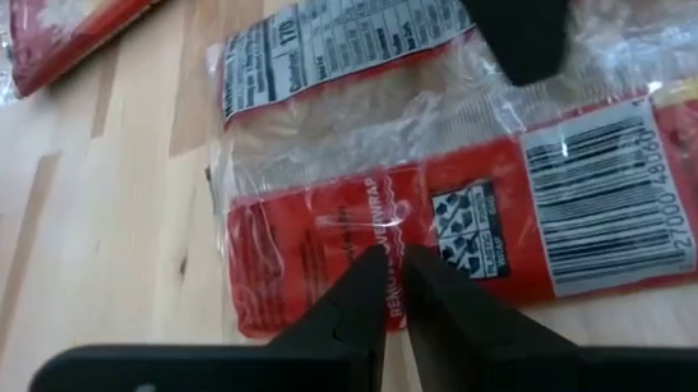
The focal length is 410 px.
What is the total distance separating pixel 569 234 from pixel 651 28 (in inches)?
2.12

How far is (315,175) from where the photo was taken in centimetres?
11.5

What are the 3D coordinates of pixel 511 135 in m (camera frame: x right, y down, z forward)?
(0.038, -0.014, 0.096)

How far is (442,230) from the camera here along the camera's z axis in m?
0.10

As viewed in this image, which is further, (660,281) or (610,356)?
(660,281)

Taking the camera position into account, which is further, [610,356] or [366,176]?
[366,176]

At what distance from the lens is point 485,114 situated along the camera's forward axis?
3.96 inches

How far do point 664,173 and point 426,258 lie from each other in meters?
0.05

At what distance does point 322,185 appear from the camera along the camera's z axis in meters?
0.11

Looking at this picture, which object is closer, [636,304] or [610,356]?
[610,356]

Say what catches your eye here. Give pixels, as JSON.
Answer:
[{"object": "nutrition label", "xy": [328, 37]}]

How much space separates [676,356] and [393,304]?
0.07 meters

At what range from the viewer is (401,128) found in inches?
4.26

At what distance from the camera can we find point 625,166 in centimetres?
8.5

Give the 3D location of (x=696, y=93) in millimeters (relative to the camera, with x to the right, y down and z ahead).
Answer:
(73, -22, 84)

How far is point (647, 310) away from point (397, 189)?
59 millimetres

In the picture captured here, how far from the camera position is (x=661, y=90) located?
0.287ft

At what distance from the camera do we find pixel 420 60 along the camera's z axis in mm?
113
